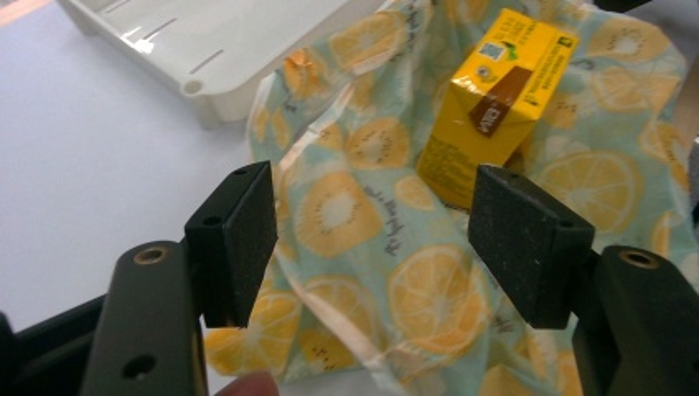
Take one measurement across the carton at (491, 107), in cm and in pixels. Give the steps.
True size ≈ 4.0 cm
Edges: (451, 82), (530, 132)
Size in the image = sqrt((530 - 451)^2 + (132 - 82)^2) = 93 px
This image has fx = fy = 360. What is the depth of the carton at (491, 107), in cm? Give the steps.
Distance = focal length * true size / size in the image = 360 * 4.0 / 93 = 15.5 cm
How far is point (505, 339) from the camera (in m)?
0.142
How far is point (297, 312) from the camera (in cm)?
15.9
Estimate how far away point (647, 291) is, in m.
0.063
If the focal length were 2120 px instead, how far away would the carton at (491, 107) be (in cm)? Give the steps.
Distance = focal length * true size / size in the image = 2120 * 4.0 / 93 = 91.2 cm
